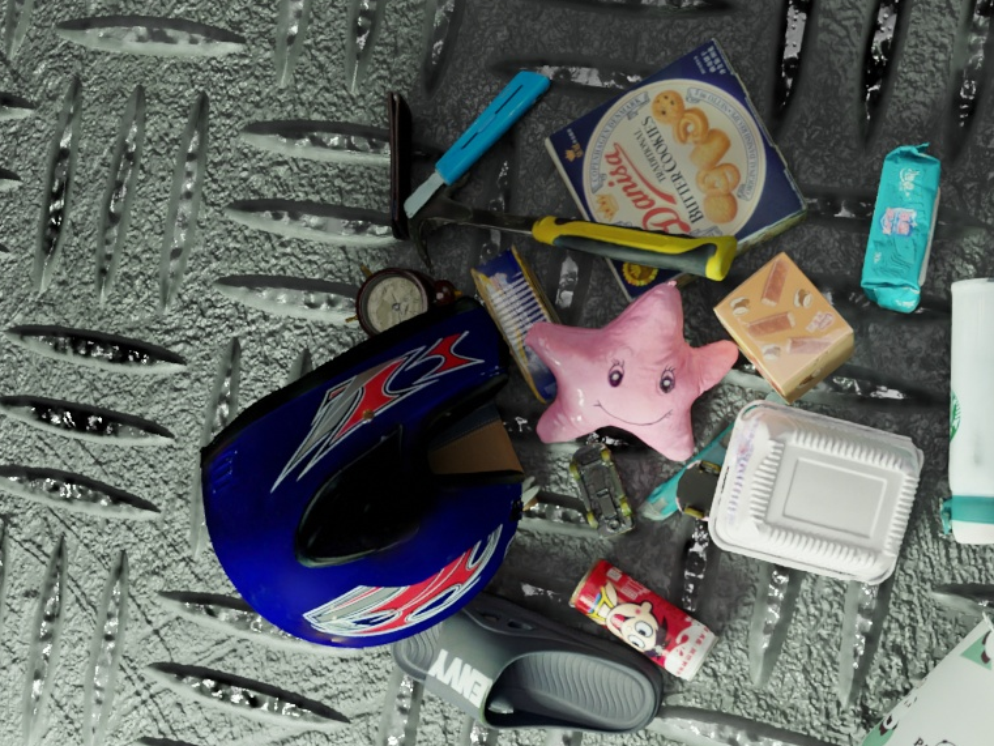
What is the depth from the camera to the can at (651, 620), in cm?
111.5
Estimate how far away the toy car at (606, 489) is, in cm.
113.5
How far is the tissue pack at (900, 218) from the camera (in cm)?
103.2
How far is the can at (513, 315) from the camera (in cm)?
113.5
